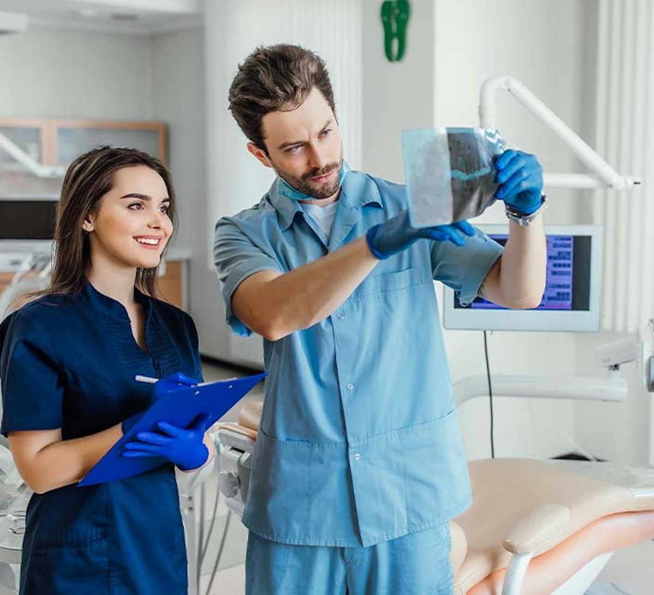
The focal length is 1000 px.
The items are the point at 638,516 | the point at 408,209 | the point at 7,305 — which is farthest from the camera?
the point at 7,305

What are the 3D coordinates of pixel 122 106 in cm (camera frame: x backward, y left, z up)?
(-672, 138, 129)

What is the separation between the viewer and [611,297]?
362 cm

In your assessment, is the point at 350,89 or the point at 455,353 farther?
the point at 350,89

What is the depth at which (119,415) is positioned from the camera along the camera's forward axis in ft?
4.85

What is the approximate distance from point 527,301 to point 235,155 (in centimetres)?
418

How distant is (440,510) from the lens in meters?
1.45

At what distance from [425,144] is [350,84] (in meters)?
3.63

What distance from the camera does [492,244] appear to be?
1.44 meters

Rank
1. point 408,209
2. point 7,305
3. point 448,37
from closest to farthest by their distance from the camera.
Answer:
point 408,209 → point 448,37 → point 7,305

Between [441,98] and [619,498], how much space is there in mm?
1455

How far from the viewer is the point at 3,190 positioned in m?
6.21

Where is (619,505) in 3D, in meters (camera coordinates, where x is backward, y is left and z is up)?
(-2.46, -0.72, -0.51)

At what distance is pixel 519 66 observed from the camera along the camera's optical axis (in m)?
3.57

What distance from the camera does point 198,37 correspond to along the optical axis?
6297 millimetres

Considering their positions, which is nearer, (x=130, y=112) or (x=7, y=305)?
(x=7, y=305)

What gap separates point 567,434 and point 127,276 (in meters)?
2.61

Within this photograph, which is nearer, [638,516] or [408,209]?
[408,209]

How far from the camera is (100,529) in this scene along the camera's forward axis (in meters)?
1.47

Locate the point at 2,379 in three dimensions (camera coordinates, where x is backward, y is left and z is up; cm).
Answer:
(-146, 47, -12)

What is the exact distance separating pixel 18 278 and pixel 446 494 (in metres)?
3.39

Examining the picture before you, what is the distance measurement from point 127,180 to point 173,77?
5263 mm

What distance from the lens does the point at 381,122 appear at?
3461 mm
